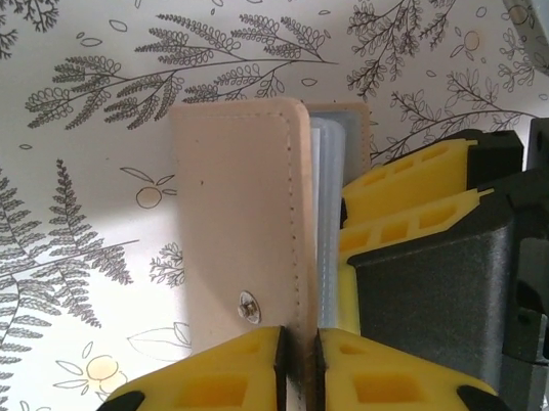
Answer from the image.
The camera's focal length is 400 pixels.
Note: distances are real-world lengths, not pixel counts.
- the spot at 502,263 → the spot at 313,192 length: 1.8 inches
- estimated depth of the spot at 255,288: 3.9 inches
- lens-to-spot at 52,291 distance: 5.5 inches
